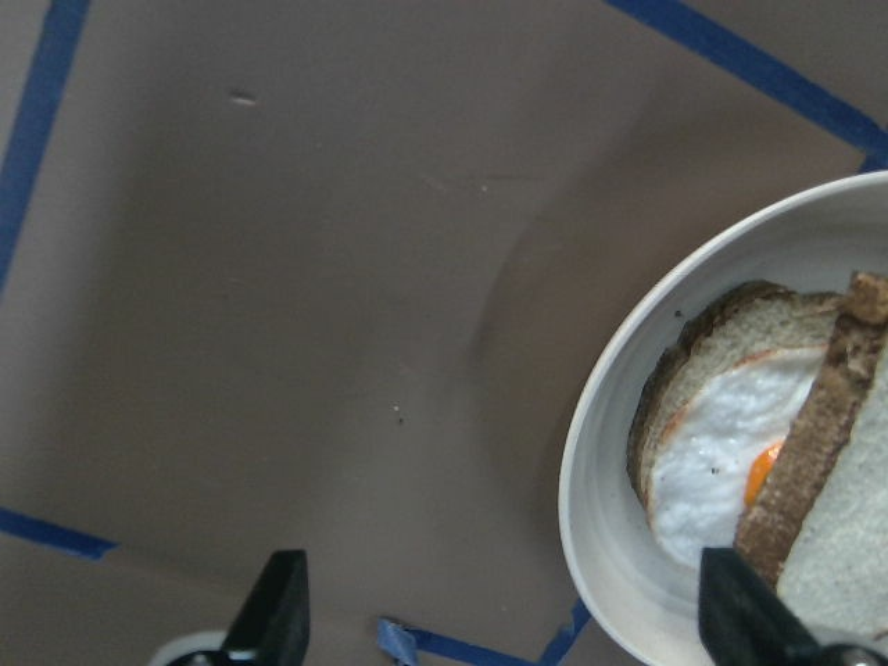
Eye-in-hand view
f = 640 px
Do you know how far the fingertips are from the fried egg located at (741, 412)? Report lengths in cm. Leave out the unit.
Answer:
10.1
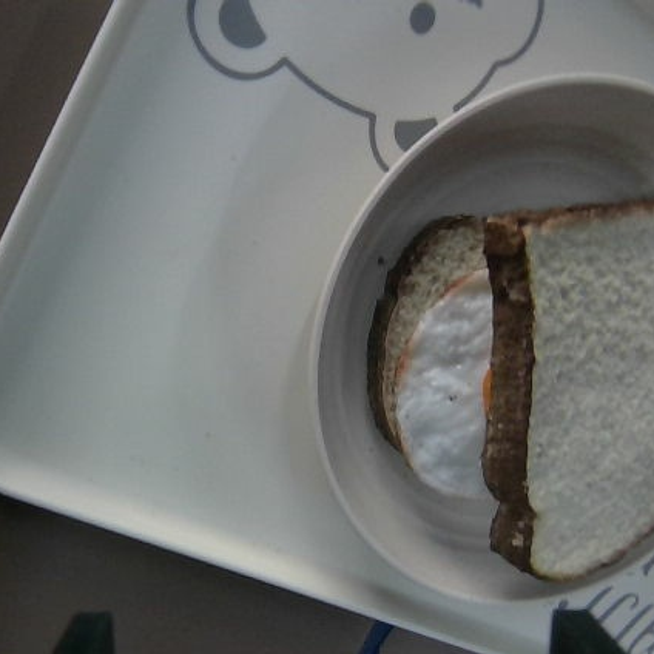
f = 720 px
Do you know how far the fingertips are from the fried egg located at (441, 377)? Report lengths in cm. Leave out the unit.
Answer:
11.2
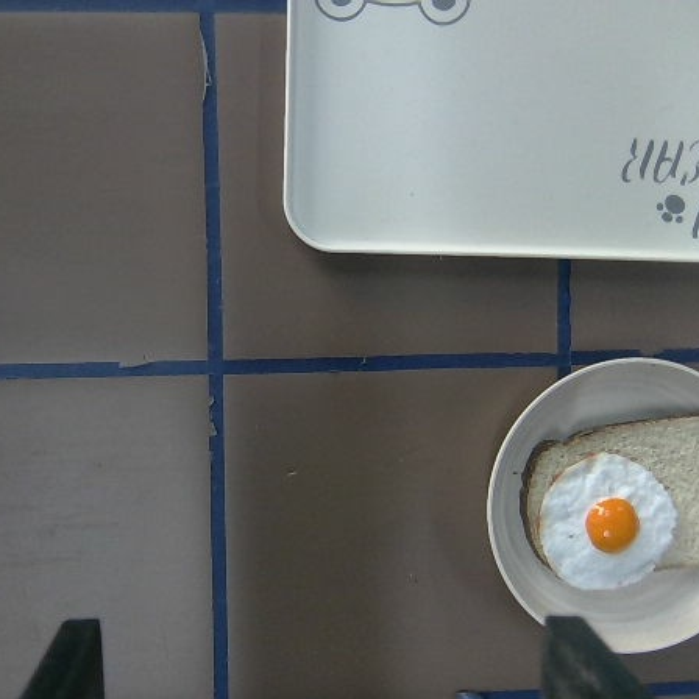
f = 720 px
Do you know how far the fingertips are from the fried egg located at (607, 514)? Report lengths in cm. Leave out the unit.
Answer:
37.8
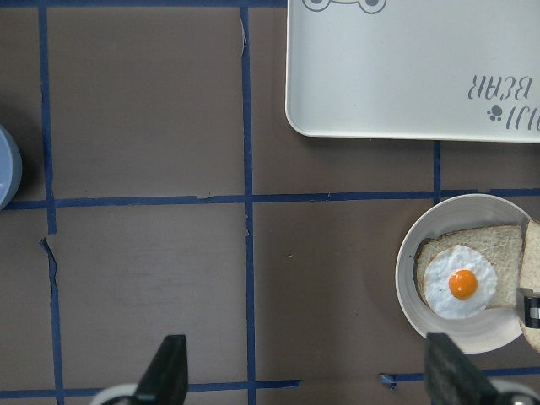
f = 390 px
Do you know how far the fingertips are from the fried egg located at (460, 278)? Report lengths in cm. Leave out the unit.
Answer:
37.9
